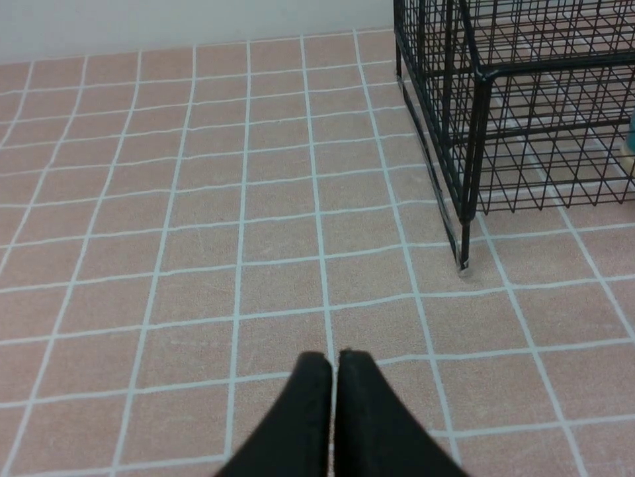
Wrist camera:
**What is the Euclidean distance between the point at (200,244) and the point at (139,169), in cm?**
~9.9 cm

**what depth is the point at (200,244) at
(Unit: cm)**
Around 35.8 cm.

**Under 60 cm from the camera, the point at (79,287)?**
yes

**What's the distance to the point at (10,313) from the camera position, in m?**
0.325 m or so.

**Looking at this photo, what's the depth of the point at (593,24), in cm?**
Looks like 54.1 cm.

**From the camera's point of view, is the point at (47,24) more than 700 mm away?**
no

